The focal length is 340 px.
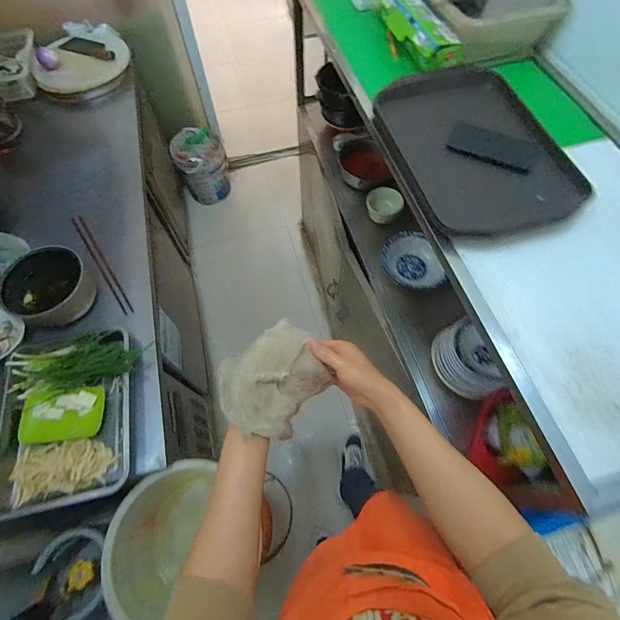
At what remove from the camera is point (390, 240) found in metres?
1.010

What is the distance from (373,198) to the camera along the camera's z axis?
1056mm

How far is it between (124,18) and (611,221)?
195.7 cm

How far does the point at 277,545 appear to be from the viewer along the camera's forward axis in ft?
4.284

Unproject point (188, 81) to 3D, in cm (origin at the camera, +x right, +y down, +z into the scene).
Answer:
(-61.2, -115.2, 171.2)

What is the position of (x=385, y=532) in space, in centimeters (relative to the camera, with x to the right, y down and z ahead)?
(17.5, 51.8, 79.2)

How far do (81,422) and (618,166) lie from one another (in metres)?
1.259

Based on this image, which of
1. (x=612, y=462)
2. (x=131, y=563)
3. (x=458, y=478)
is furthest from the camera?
(x=131, y=563)

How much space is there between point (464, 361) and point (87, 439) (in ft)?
2.836

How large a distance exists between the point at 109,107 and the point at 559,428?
173.7 centimetres

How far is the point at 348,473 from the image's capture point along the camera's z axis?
1.322 m

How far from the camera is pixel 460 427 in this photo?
32.45 inches

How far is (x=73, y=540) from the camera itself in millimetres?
847

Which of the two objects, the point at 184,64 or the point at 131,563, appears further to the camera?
the point at 184,64

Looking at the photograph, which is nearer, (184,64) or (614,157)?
(614,157)

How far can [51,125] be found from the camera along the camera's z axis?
4.105ft

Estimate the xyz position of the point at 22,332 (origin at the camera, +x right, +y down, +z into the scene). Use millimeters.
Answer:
(-716, 55, 846)

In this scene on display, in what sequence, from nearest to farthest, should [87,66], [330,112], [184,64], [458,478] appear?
[458,478] < [330,112] < [87,66] < [184,64]

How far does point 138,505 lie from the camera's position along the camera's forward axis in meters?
0.762

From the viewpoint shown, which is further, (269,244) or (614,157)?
(269,244)

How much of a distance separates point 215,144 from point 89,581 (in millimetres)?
1844

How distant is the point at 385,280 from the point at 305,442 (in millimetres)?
874

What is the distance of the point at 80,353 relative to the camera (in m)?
0.816
